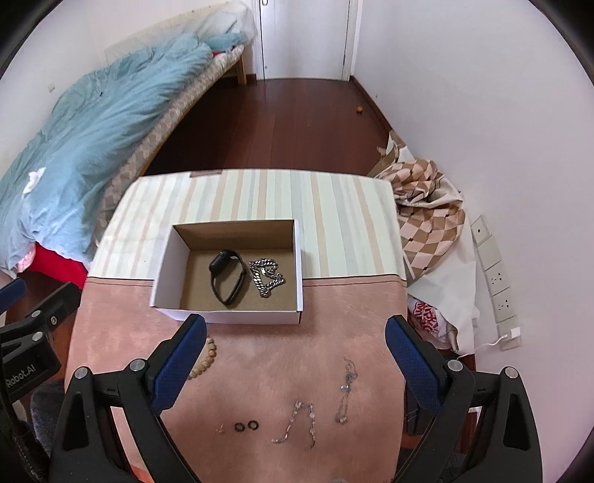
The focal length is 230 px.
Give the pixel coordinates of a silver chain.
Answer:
[266,277]

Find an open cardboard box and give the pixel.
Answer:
(163,282)

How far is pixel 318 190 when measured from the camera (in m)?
0.406

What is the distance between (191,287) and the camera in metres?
0.310

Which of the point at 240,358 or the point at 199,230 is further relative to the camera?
the point at 199,230

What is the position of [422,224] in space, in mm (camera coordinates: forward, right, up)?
(671, 422, 92)

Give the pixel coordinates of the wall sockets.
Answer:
(498,282)

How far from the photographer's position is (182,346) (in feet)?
0.262

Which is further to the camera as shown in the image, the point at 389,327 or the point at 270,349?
the point at 270,349

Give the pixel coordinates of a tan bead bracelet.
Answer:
(209, 358)

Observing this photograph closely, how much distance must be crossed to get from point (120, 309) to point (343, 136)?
1.372 meters

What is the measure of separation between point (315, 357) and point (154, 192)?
44.2 cm

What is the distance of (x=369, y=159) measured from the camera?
3.738 ft

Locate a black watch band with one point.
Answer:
[227,277]

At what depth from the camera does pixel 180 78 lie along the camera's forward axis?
24.56 inches

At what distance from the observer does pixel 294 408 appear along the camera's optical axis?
0.774 feet

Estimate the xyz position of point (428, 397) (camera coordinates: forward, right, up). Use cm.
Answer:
(6.0, 4.8, -5.2)

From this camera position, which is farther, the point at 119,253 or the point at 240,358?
the point at 119,253

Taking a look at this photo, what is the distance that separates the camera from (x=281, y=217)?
374 mm

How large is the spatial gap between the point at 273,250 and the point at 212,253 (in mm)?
94

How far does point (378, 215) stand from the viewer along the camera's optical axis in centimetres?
38.0

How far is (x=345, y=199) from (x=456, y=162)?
0.638 metres
